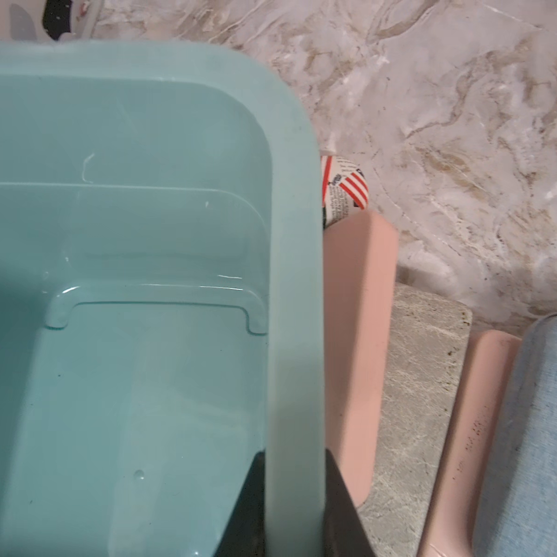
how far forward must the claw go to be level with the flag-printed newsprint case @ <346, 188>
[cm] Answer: about 17.4 cm
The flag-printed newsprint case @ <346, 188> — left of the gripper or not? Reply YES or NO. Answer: NO
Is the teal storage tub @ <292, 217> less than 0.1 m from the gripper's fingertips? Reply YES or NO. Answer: YES
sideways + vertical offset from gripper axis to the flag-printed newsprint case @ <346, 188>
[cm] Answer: right: 4.2 cm / up: 4.6 cm
